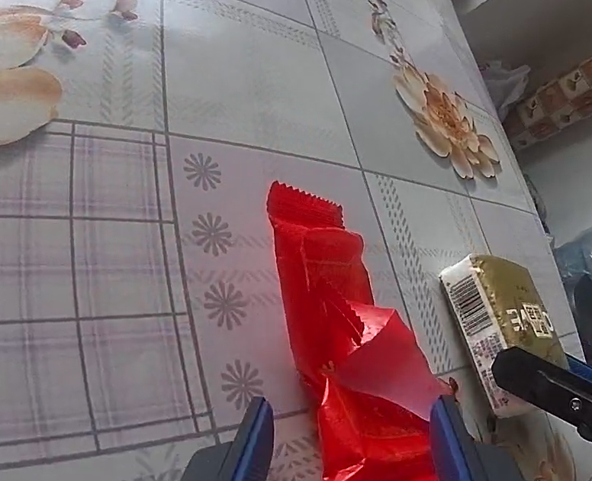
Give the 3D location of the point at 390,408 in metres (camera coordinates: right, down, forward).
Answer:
(0.027, 0.049, 0.130)

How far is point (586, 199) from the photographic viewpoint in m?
1.52

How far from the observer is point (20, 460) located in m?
0.09

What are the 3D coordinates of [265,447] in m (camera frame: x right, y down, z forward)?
(-0.008, 0.048, 0.103)

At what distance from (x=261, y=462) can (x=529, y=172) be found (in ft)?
6.15

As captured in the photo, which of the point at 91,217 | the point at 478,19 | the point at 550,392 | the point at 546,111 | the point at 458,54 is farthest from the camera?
the point at 546,111

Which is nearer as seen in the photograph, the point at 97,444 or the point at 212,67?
the point at 97,444

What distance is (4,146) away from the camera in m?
0.12

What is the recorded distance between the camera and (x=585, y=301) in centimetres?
114.1

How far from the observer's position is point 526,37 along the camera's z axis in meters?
1.36

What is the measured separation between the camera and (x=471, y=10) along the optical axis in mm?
1221

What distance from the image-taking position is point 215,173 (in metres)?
0.16

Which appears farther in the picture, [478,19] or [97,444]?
[478,19]

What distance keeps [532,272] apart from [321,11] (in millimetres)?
222

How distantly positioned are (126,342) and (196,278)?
3.1cm

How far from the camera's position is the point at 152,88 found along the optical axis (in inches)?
6.44

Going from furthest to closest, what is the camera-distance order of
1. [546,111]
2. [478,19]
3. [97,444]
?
[546,111], [478,19], [97,444]

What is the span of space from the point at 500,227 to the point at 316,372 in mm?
207

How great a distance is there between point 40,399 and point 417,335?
148 mm

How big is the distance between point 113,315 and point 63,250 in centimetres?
2.3

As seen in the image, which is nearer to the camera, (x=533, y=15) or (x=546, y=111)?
(x=533, y=15)

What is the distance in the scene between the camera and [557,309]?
29.8 centimetres

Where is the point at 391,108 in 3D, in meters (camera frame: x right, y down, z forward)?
(0.054, -0.078, 0.265)
